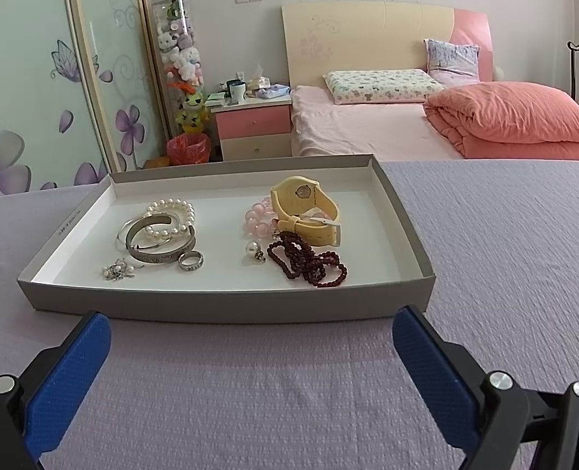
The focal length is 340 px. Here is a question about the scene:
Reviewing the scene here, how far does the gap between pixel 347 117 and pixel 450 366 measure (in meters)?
1.58

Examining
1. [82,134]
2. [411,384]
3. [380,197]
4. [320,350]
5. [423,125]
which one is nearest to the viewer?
[411,384]

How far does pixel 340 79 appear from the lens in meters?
1.78

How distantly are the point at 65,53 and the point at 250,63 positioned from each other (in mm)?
1233

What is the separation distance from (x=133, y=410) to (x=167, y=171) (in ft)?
0.94

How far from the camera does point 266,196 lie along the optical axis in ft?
1.21

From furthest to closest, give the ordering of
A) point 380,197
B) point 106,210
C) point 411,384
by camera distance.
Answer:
1. point 106,210
2. point 380,197
3. point 411,384

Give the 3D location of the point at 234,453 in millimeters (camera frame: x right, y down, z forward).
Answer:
(-26, 118, 154)

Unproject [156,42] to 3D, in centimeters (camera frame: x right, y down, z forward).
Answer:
(-85.2, -126.5, 185.1)

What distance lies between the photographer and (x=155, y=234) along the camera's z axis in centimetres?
30.6

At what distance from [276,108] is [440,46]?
115.8cm

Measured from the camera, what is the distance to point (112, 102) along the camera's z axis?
1.43 metres

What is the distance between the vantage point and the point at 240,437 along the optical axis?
0.531 ft

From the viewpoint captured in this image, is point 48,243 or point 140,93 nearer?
point 48,243

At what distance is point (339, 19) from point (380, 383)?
2.16 m

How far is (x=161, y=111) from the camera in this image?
2.10m

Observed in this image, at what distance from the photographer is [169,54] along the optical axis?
1.74 metres

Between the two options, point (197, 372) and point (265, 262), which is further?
point (265, 262)

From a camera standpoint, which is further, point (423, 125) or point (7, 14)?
point (423, 125)

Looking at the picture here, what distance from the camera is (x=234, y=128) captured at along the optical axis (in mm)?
1904

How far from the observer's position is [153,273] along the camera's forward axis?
0.28 metres

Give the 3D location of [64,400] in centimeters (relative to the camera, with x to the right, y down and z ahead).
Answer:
(-5.8, 4.6, 6.8)

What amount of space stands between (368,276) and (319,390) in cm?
10.4
